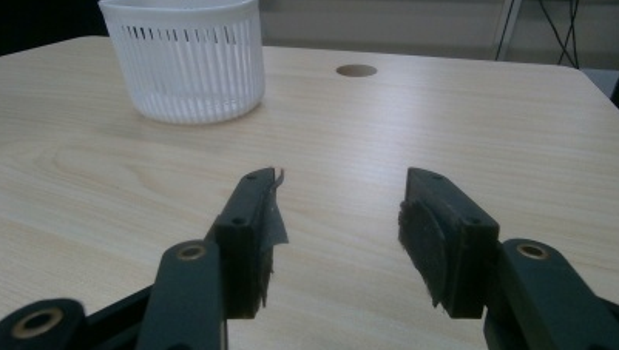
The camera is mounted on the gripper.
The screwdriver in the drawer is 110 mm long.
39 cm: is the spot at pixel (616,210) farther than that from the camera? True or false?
false
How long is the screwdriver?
The screwdriver is 110 mm long.
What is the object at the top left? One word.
Basket
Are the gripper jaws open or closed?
Open
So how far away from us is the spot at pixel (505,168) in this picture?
22.6 cm
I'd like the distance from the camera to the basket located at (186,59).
25.6 cm
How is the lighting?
The lighting is fairly dim and even, with no harsh glare.
